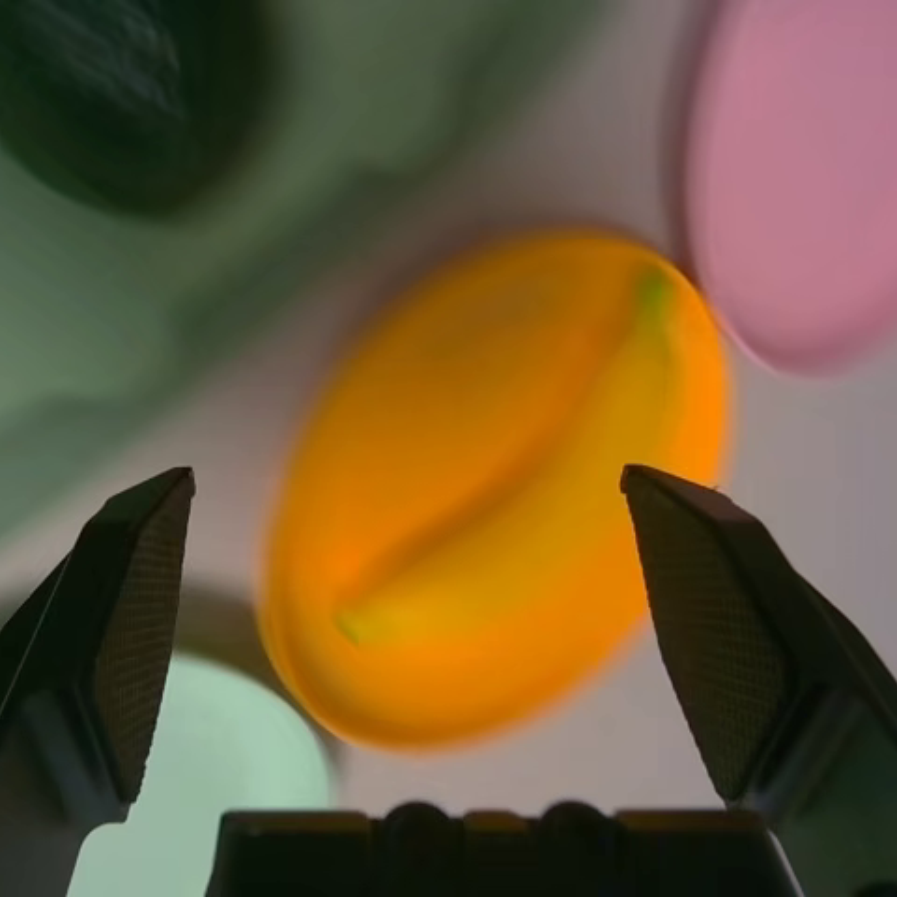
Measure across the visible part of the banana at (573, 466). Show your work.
Physical size ≈ 14.0 cm
Edges: (408, 639), (672, 363)
Size in pixels = √((672 - 408)² + (639 - 363)²) = 382 px
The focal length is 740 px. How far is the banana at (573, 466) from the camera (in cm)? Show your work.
Depth = focal length · physical size / size in pixels = 740 · 14.0 / 382 = 27.1 cm
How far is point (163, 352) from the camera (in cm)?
19.1
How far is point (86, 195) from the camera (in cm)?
16.9
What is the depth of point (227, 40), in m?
0.17
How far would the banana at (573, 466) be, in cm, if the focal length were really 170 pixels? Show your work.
Depth = focal length · physical size / size in pixels = 170 · 14.0 / 382 = 6.2 cm
